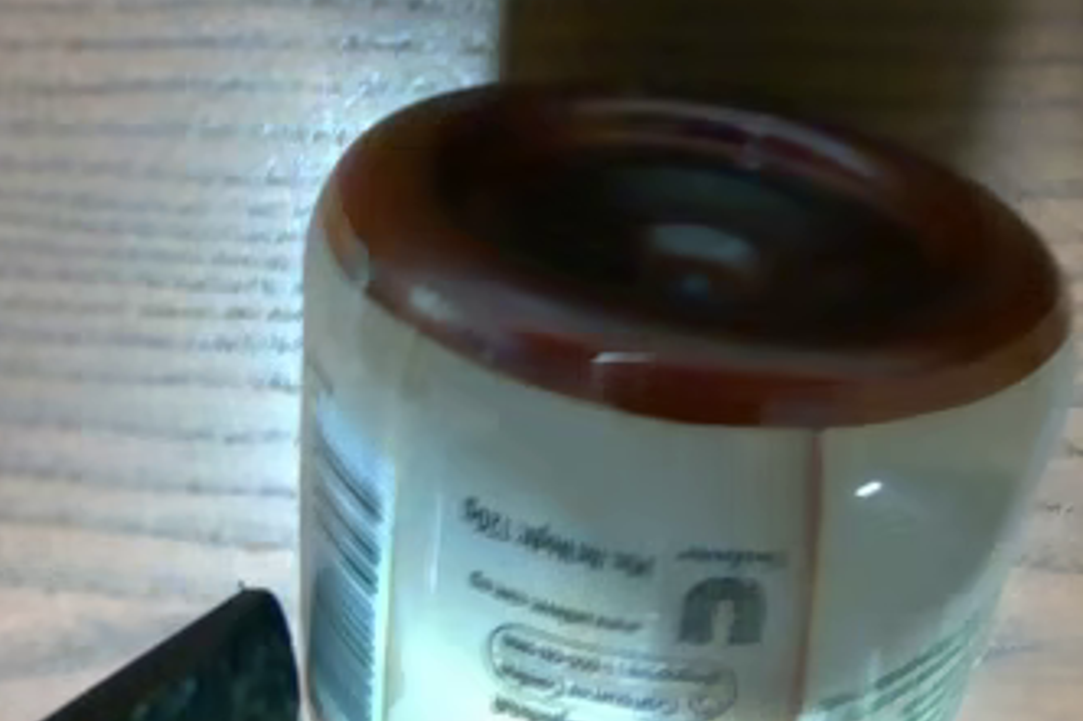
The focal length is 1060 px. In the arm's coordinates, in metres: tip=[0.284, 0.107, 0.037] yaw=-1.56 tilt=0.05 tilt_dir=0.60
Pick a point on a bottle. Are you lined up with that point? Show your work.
Bottle: at (732, 650)
Spot straight below the gripper: (696, 677)
Offset right in the image ≈ 0.003 m
Offset up in the image ≈ 0.019 m
Image right, in the arm's axes = (cos(yaw), sin(yaw)) = (cos(-1.56), sin(-1.56)) = (0.011, -1.000)
Image up, in the arm's axes = (-sin(yaw), cos(yaw)) = (1.000, 0.011)
Move = offset right × image right + offset up × image up = 0.003 × (0.011, -1.000) + 0.019 × (1.000, 0.011) = (0.019, -0.003) m
Goal = tip + move = (0.284, 0.107) + (0.019, -0.003) = (0.303, 0.104) m
Distance to move = √(0.019² + (-0.003)²) = 0.019 m
Lined up (within 0.02 m)? 0.019 < 0.02, so yes
